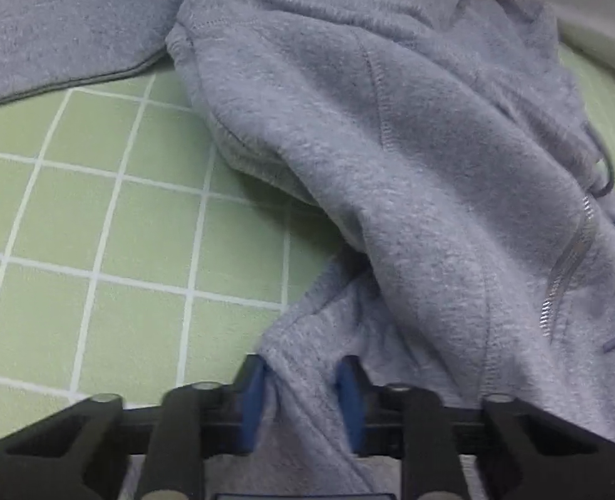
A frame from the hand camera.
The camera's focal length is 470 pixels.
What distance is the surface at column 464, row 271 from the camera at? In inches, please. approximately 6.0 in
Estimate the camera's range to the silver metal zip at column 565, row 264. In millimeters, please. approximately 205 mm
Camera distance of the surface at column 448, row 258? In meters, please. approximately 0.154 m
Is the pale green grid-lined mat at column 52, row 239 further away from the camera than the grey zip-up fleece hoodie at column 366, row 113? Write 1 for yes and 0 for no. 0
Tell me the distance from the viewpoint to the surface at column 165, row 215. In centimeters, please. approximately 19.5 cm
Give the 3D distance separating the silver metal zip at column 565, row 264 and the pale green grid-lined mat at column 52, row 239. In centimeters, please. approximately 23.4 cm
